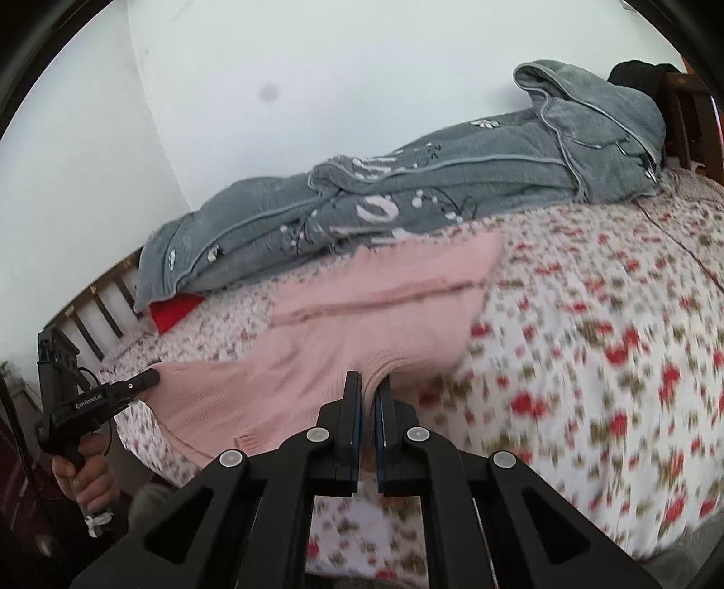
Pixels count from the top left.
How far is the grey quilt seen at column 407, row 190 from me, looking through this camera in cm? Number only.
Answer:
58.1
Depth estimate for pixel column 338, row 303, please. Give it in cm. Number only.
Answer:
41.2
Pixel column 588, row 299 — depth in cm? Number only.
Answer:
21.9
